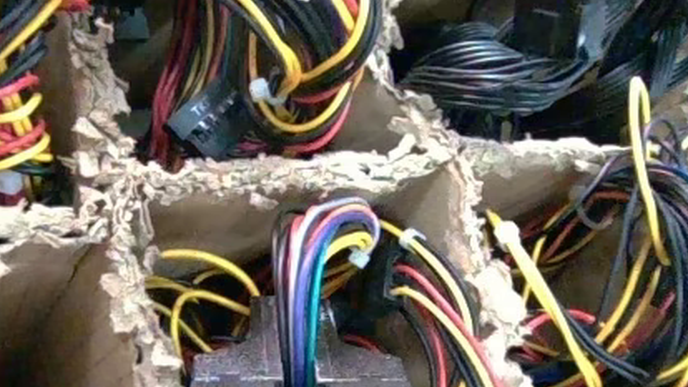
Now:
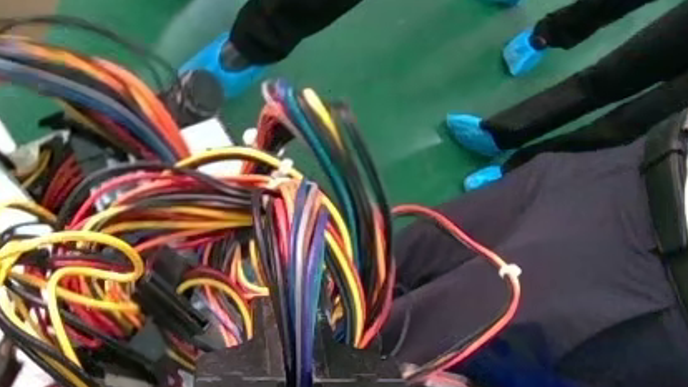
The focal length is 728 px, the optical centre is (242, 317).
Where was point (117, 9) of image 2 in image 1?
hidden
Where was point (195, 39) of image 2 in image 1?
hidden
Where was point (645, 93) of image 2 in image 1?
out of view
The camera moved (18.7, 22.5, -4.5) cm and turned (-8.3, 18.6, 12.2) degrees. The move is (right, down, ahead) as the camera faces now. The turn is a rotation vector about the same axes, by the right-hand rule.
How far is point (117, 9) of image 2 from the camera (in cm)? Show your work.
In image 1: hidden, so can't triangulate
Depth ~ 147.1 cm
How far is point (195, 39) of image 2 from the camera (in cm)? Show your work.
In image 1: hidden, so can't triangulate
Depth ~ 156.6 cm
